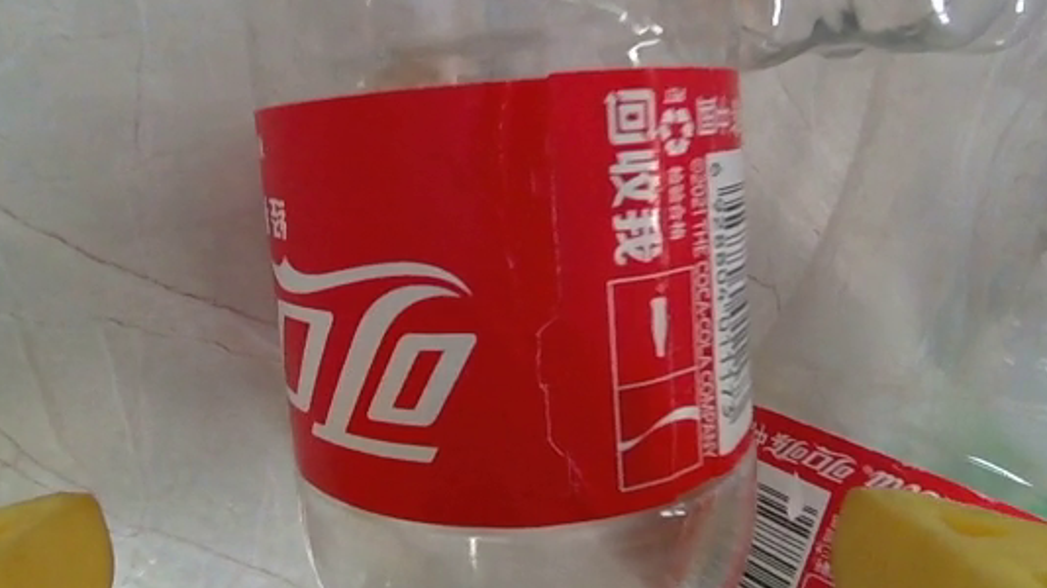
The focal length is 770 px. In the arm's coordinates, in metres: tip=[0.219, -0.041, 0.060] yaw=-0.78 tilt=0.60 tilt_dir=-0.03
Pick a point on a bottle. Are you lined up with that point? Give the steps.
Bottle: at (497, 318)
Going straight down, the gripper lands at: (355, 437)
Error right in the picture ≈ -0.004 m
Error up in the picture ≈ 0.028 m
Picture right, in the arm's axes = (cos(yaw), sin(yaw)) = (cos(-0.78), sin(-0.78)) = (0.711, -0.703)
Picture up, in the arm's axes = (-sin(yaw), cos(yaw)) = (0.703, 0.711)
Move = error right * picture right + error up * picture up = -0.004 * (0.711, -0.703) + 0.028 * (0.703, 0.711) = (0.017, 0.023) m
Target = tip + move = (0.219, -0.041) + (0.017, 0.023) = (0.236, -0.018) m
Length of the move = sqrt(0.017^2 + 0.023^2) = 0.029 m
Lined up (within 0.02 m)? 0.029 >= 0.02, so no
